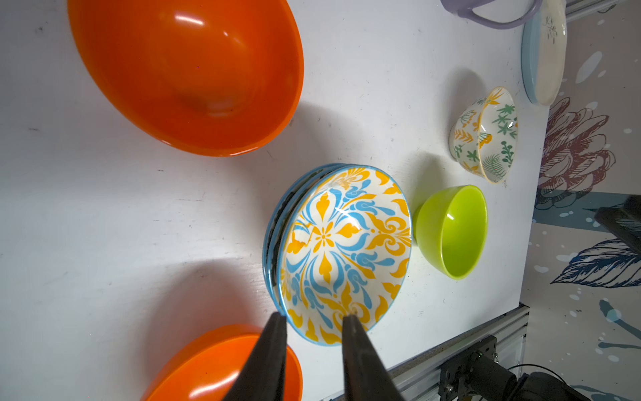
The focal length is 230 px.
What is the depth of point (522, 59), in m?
0.443
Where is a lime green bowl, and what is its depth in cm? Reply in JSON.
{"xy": [439, 222], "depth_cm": 25.5}
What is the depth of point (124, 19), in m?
0.119
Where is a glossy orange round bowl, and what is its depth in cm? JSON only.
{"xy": [194, 65], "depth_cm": 15.6}
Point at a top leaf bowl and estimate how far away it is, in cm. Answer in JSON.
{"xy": [346, 245], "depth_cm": 20.9}
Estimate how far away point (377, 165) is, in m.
0.270
